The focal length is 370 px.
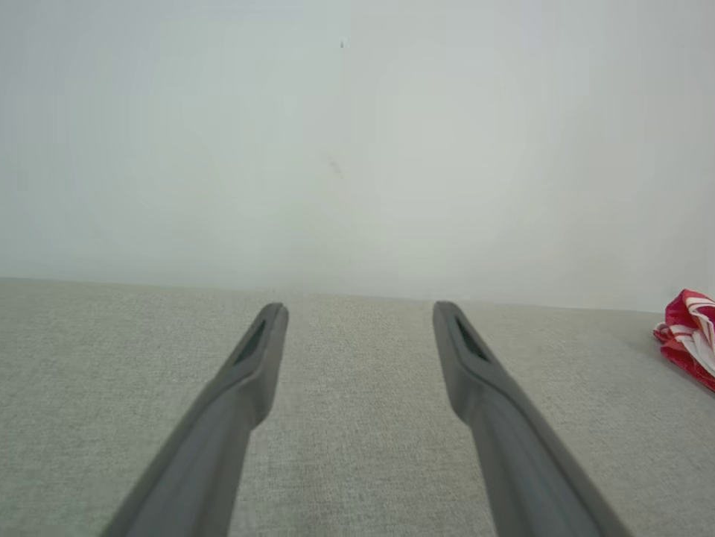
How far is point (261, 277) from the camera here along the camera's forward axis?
0.604 metres

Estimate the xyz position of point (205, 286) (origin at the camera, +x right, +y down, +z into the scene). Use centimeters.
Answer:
(-24.7, 2.9, 58.5)

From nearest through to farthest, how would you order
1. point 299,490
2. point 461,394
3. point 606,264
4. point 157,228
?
point 461,394 < point 299,490 < point 157,228 < point 606,264

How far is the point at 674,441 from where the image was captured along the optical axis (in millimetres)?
252

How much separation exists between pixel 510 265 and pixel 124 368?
670 mm

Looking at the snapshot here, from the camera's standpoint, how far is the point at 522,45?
1.802 feet

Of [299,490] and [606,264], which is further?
[606,264]

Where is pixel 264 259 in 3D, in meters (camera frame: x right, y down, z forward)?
(-0.153, -0.014, 0.592)

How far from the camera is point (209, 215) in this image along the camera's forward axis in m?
0.542

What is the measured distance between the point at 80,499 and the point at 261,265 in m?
0.461

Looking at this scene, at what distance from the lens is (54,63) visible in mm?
426

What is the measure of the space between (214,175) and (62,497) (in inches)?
17.62

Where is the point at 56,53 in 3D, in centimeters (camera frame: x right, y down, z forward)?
(-36.3, -26.0, 42.2)

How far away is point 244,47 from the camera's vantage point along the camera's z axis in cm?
46.9

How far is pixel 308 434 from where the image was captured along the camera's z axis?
0.656 ft

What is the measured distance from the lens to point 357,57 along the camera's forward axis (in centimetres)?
50.5

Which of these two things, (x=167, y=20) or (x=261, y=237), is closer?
(x=167, y=20)

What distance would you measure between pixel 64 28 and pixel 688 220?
1129mm

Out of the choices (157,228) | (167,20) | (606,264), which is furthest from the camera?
(606,264)

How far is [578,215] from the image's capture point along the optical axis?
2.292 feet

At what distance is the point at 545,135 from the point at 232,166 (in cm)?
51.0

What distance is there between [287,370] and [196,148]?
1.278 ft
